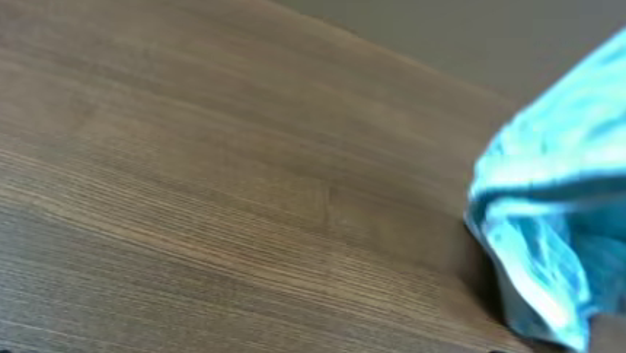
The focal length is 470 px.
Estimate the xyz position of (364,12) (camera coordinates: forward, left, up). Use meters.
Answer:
(0.548, -0.055, 0.181)

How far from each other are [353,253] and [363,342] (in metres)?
0.062

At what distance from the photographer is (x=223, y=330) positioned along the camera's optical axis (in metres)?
0.218

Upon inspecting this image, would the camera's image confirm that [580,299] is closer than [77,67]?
Yes

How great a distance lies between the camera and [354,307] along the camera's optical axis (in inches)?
10.44

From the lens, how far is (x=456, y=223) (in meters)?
0.369

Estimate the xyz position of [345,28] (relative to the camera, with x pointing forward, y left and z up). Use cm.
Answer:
(56.0, -3.5, 16.8)

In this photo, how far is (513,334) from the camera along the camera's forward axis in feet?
1.002

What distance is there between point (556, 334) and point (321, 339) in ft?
0.470

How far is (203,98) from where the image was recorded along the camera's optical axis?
13.77 inches

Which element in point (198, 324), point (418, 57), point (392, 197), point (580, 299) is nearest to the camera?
point (198, 324)

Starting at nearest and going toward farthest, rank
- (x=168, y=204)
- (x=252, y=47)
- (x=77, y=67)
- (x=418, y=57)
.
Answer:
(x=168, y=204) < (x=77, y=67) < (x=252, y=47) < (x=418, y=57)

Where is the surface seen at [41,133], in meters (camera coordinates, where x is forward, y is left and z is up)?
(0.257, 0.157, 0.025)

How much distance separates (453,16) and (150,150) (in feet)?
1.308

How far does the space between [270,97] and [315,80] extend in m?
0.068

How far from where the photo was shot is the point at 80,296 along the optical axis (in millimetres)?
199

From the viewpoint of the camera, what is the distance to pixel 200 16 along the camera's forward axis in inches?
17.40

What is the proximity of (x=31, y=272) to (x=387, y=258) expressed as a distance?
8.12 inches

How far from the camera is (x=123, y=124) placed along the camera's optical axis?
29.2 cm

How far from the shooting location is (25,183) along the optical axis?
22.9 centimetres

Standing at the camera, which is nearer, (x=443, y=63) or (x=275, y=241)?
(x=275, y=241)

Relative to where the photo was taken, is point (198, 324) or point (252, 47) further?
point (252, 47)

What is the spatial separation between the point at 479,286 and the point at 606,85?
140mm
